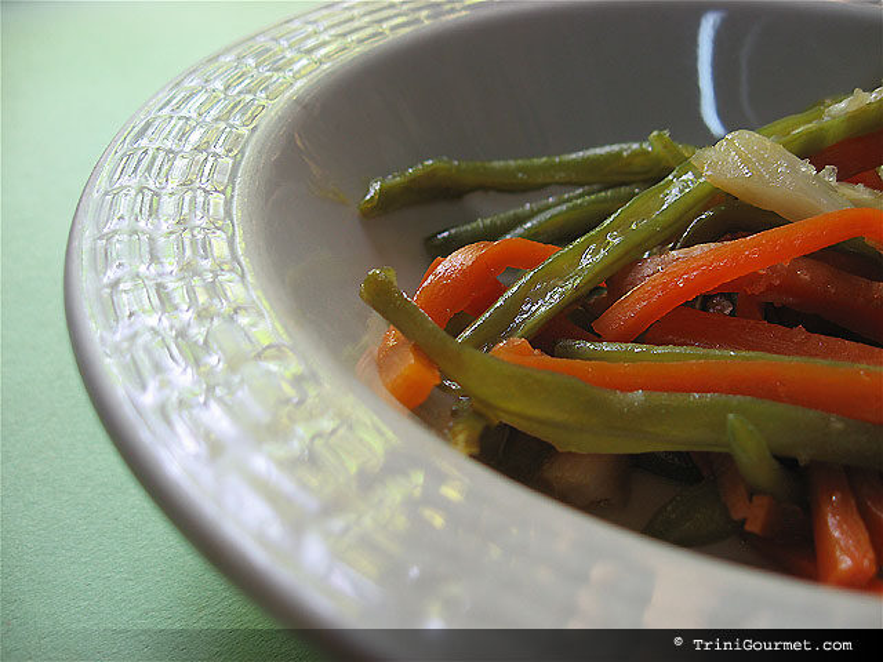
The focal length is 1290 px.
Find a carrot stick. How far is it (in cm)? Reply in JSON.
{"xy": [447, 301], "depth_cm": 22.4}
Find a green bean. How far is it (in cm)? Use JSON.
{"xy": [513, 174], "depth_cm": 27.3}
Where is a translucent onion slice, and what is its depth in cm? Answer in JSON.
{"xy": [769, 177], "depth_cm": 22.5}
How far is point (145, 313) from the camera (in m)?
0.19
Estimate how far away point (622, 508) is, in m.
0.21
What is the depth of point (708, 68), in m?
0.31
